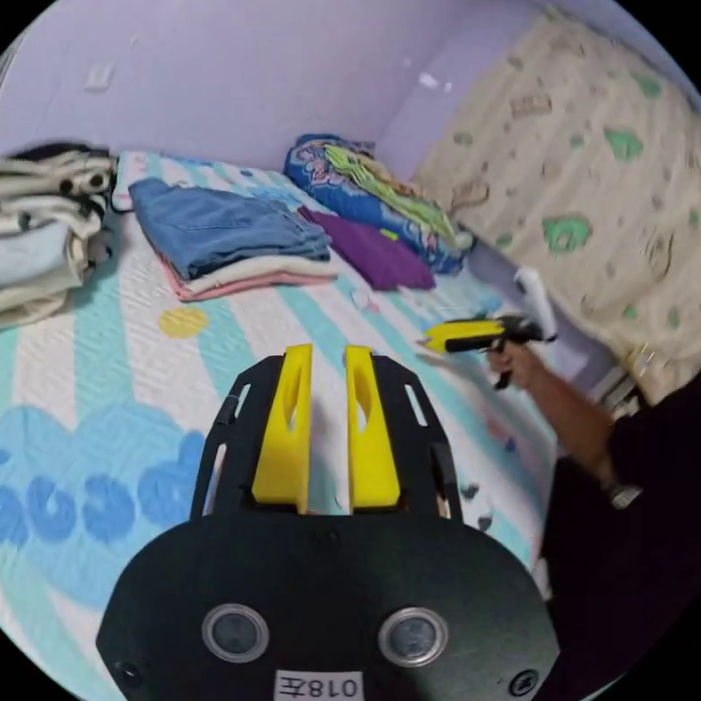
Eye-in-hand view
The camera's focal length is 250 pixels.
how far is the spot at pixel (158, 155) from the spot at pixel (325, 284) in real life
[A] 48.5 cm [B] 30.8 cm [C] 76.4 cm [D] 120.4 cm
[D] 120.4 cm
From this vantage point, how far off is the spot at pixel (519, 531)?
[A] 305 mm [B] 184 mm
[A] 305 mm
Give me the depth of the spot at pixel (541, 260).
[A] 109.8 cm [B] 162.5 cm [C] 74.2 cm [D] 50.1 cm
[A] 109.8 cm
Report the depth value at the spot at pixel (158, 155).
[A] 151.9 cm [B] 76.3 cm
[B] 76.3 cm
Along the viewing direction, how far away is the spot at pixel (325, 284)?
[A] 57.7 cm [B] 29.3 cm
[A] 57.7 cm
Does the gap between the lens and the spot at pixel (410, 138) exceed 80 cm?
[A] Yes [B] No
[A] Yes
